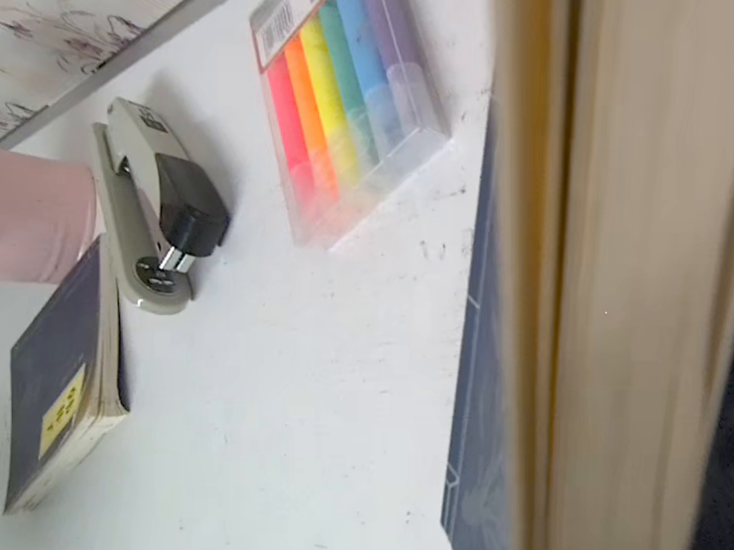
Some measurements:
Depth to pixel (x=474, y=69), please. Roughly is fine. Use a full sentence.
Answer: Measured from the camera, pixel (x=474, y=69) is 11 inches away.
What's the depth of pixel (x=81, y=235) in this frame? Roughly is fine. Use a full sentence.
Answer: From the viewpoint of this photo, pixel (x=81, y=235) is 23 inches away.
Does pixel (x=419, y=141) appear deeper in the image than pixel (x=246, y=201)? Return a boolean.
Answer: False
I want to know how far pixel (x=162, y=366) is from pixel (x=246, y=201). Roughly is fine. Use a full sentence.
Answer: The estimated distance from pixel (x=246, y=201) to pixel (x=162, y=366) is 5 inches.
Determine the additional camera distance of pixel (x=89, y=72) over pixel (x=211, y=254). Roughly is fine. Use a full sentence.
Answer: The offset in depth of pixel (x=89, y=72) relative to pixel (x=211, y=254) is 9 inches.
